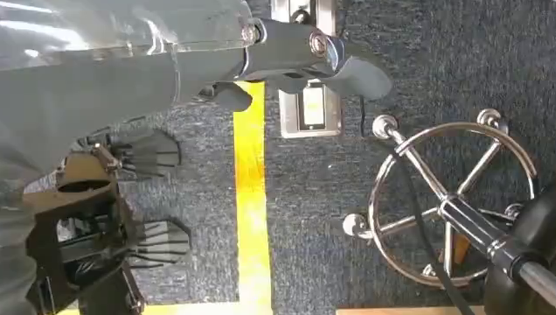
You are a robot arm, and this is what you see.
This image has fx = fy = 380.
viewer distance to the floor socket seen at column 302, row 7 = 0.695 meters.
